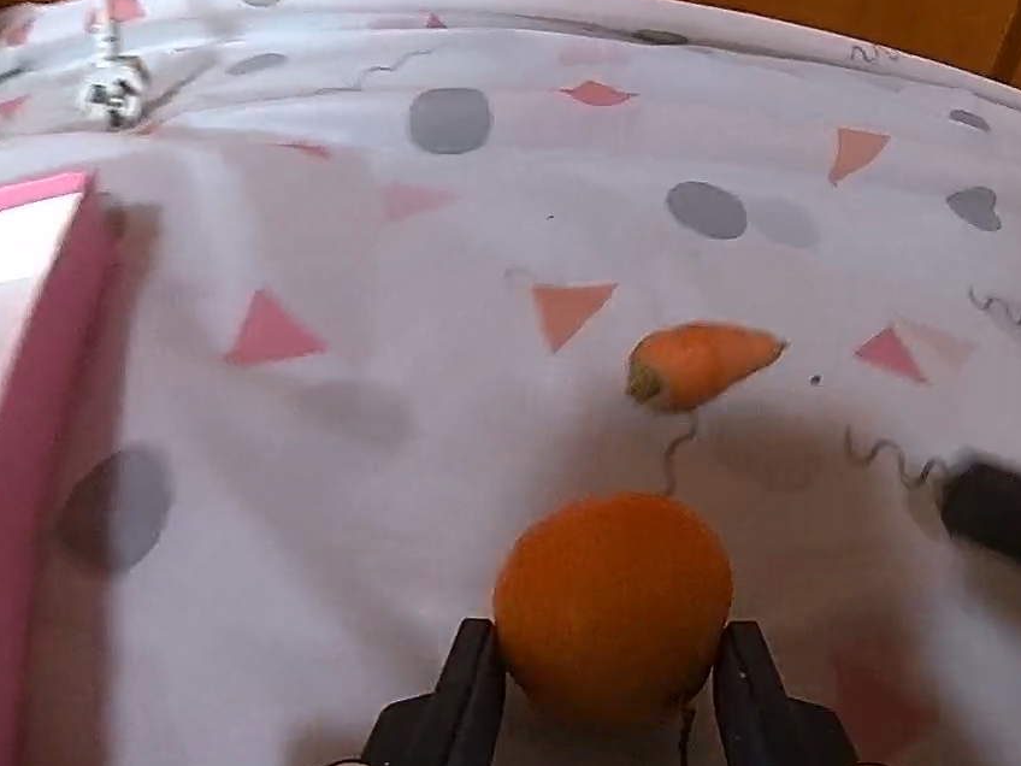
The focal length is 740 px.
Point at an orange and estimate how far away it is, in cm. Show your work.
Position in the image: (614, 591)
Edges: (497, 630), (731, 592)
Size in pixels = √((731 − 497)² + (630 − 592)²) = 237 px
Real size ≈ 3.6 cm
Depth = focal length × real size / size in pixels = 740 × 3.6 / 237 = 11.2 cm
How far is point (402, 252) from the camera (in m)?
0.211
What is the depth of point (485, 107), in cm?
25.0
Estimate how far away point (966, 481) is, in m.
0.148
